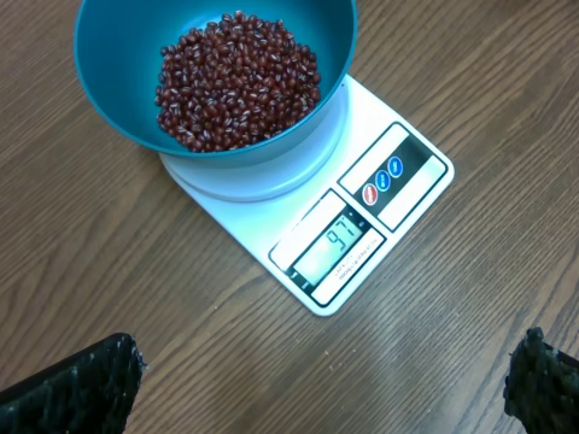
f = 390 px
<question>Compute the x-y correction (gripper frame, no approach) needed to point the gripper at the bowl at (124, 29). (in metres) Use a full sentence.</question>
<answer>The gripper should go 0.138 m to the left and 0.072 m up.</answer>
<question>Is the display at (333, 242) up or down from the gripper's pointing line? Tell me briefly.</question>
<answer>Shift down.</answer>
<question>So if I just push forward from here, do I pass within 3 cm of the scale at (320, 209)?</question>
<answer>no</answer>
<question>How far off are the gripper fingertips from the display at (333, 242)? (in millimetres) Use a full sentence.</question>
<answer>The straight-line distance between the gripper tips and the display at (333, 242) is 184 mm.</answer>
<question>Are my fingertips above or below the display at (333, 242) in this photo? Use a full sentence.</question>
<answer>The fingertips appear below the display at (333, 242) in the photo.</answer>
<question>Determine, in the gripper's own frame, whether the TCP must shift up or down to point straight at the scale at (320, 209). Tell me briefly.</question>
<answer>Move down.</answer>
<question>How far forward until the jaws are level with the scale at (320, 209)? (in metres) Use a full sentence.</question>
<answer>The scale at (320, 209) lies ahead of the gripper tips, along the gripper axis, by 0.185 m.</answer>
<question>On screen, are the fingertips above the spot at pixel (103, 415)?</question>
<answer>Yes.</answer>
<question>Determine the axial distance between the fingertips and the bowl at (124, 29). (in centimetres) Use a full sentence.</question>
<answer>Measured along the approach axis, the fingertips are short of the bowl at (124, 29) by 21.8 cm.</answer>
